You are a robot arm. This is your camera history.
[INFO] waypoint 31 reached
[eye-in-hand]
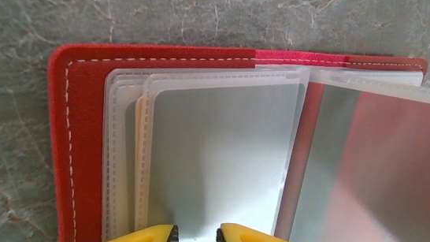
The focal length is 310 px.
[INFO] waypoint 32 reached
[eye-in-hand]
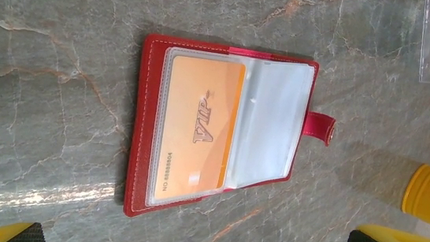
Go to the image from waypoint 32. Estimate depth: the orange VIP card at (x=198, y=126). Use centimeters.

18.8cm

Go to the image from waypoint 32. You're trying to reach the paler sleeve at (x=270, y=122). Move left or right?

right

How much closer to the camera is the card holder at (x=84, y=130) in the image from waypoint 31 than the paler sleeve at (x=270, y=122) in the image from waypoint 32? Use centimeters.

15.1cm

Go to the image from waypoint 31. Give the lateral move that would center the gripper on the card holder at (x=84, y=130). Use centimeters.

left by 2.8cm

